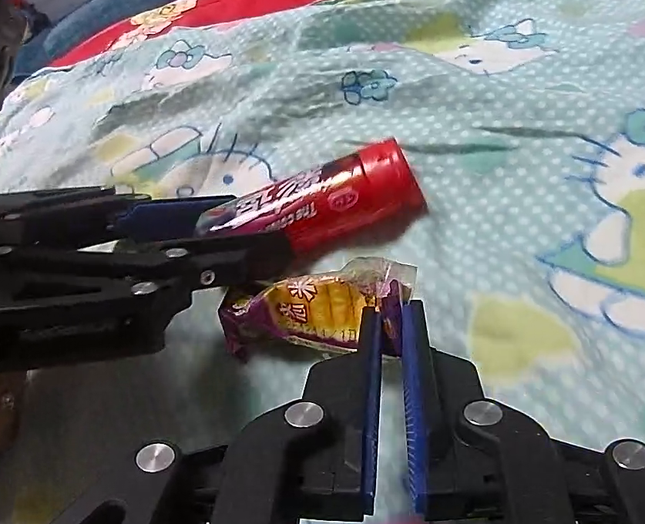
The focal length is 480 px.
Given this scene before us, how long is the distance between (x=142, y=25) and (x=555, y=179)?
63.3 centimetres

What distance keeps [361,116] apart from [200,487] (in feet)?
0.645

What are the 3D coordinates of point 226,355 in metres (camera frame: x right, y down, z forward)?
(-0.037, 0.036, 0.177)

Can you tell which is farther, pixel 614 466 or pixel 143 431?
pixel 143 431

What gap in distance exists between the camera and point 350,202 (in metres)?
0.177

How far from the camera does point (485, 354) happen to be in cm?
14.3

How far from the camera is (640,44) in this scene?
0.196 metres

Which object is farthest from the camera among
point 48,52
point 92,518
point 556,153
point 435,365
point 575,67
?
point 48,52

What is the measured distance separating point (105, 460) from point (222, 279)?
0.291 ft

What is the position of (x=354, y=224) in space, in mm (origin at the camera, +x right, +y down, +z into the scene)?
(12, -14, 182)

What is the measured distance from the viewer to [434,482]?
0.226 ft

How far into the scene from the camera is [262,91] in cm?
25.3

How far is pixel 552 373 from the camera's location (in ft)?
0.422

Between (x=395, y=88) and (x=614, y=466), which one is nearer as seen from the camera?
(x=614, y=466)

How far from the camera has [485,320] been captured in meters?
0.150

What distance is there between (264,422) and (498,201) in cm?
13.9

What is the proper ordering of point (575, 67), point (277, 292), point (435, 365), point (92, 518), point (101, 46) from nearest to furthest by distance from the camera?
point (92, 518), point (435, 365), point (277, 292), point (575, 67), point (101, 46)

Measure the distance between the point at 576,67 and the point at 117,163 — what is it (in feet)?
0.907

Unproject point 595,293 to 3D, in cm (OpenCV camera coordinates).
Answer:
(9.3, 1.3, 14.5)

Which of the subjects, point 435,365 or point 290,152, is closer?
point 435,365

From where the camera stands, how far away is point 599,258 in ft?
0.498

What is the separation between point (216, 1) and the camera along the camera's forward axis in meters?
0.549

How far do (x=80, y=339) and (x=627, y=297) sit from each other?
0.559ft
